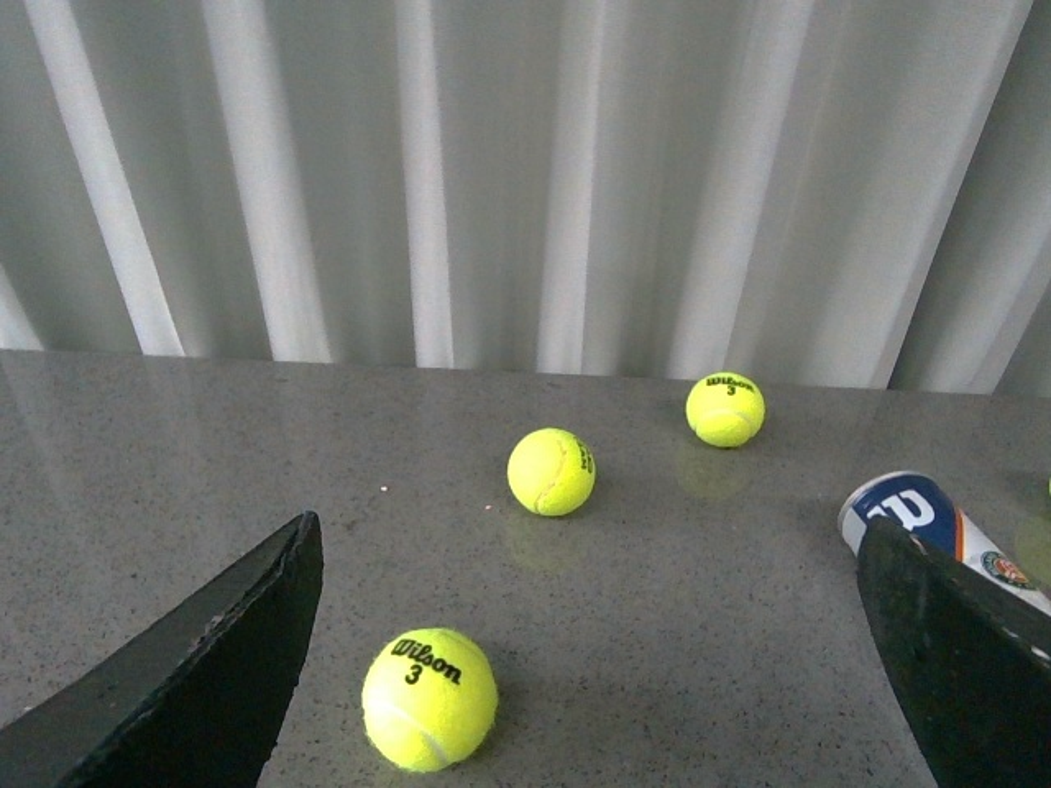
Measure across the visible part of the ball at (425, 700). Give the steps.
True span ~ 6.7 cm
Opposite edges: (362, 700), (496, 700)
Span in the image = 496 - 362 = 134 px
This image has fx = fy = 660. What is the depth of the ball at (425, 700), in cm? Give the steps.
Distance = focal length * true span / span in the image = 660 * 6.7 / 134 = 33.0 cm
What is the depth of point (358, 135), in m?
0.61
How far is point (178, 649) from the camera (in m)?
0.07
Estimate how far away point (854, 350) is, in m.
0.69
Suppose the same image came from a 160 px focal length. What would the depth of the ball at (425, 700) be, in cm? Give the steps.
Distance = focal length * true span / span in the image = 160 * 6.7 / 134 = 8.0 cm
